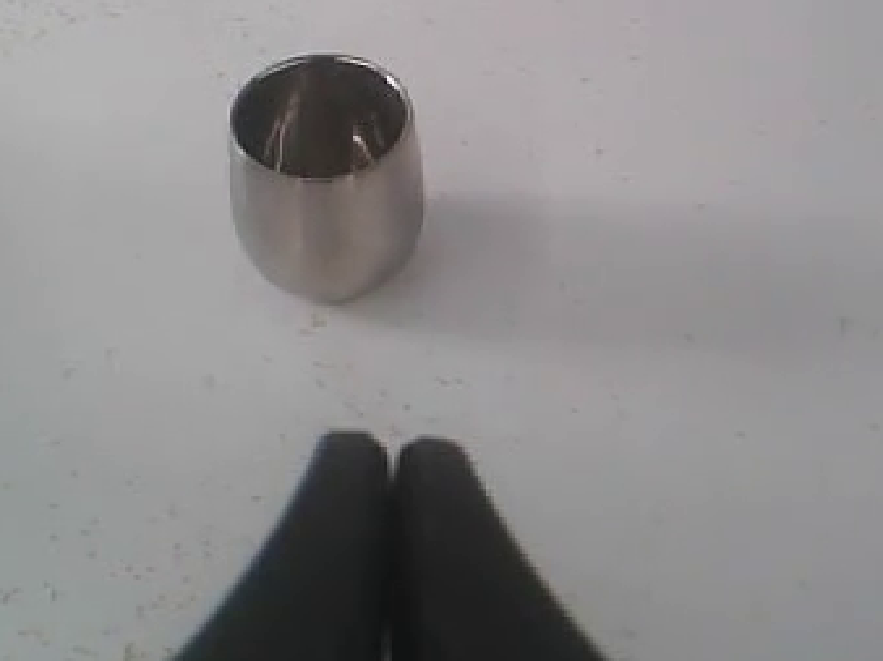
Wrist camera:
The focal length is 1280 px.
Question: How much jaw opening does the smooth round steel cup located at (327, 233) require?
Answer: Around 0.070 m

